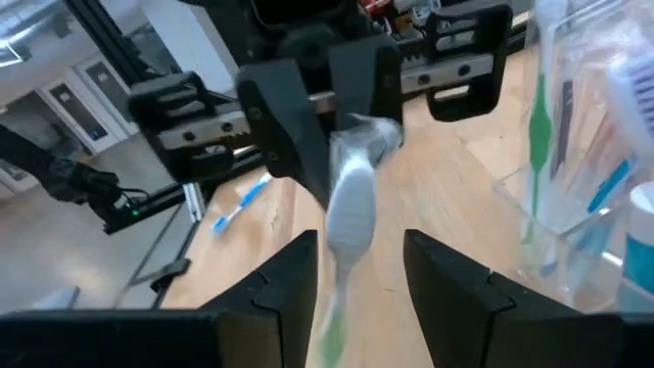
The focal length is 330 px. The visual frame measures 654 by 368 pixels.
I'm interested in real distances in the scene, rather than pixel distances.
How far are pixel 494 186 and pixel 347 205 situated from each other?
27.1cm

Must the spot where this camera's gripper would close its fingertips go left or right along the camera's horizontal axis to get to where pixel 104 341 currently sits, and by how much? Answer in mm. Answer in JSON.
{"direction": "left", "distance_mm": 35}

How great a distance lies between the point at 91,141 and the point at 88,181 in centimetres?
494.1

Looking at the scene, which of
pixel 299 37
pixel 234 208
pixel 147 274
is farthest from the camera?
pixel 147 274

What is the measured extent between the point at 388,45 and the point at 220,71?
5.080 m

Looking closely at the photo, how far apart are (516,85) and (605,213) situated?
0.353 meters

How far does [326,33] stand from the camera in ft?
0.506

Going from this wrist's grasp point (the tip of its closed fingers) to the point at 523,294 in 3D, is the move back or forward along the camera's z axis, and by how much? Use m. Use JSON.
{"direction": "back", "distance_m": 0.046}

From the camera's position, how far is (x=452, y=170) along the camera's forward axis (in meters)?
0.372

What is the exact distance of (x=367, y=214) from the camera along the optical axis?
0.333 ft

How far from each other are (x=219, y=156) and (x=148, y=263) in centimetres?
263.0

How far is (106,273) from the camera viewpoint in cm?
258.5

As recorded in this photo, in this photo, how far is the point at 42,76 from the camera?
421.4 cm

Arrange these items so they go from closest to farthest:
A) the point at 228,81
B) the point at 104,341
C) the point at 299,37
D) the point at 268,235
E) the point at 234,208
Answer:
the point at 104,341 < the point at 299,37 < the point at 268,235 < the point at 234,208 < the point at 228,81

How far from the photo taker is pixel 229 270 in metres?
0.404

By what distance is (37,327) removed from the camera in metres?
0.035

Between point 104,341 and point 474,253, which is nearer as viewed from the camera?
point 104,341

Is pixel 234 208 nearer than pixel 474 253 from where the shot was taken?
No

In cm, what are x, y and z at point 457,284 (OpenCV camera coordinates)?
(2.7, 2.1, 7.0)

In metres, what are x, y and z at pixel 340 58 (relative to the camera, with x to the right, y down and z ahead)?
(0.005, -0.054, 0.140)

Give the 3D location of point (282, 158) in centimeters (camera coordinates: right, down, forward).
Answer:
(-2.2, -1.3, 16.0)

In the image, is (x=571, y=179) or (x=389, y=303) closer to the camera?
(x=571, y=179)

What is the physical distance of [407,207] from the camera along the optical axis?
35.7 centimetres

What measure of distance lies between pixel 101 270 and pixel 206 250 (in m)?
2.837

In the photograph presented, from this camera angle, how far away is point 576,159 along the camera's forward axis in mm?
176

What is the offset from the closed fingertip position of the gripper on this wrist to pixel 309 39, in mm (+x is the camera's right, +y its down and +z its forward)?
(-20, -87, 45)

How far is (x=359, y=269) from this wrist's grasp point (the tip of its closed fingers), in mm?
214
